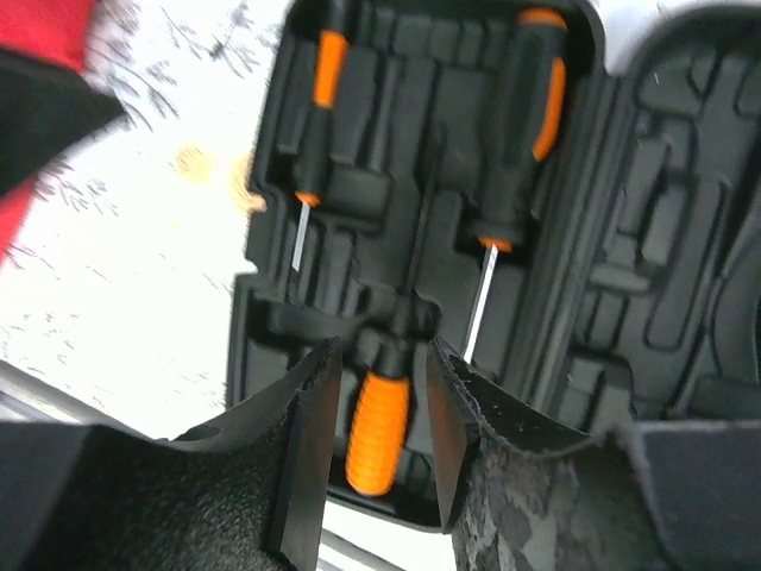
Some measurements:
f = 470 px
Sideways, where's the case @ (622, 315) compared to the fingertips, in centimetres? Roughly 11.3 centimetres to the right.
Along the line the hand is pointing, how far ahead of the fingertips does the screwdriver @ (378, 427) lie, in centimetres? Still 1.4 centimetres.
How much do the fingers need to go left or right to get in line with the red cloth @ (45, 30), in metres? 0.187 metres to the left, approximately.
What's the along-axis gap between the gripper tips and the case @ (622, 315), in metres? Something like 0.050 metres.
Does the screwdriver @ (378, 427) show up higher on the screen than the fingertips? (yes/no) No.
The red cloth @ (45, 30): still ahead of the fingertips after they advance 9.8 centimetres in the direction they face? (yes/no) Yes
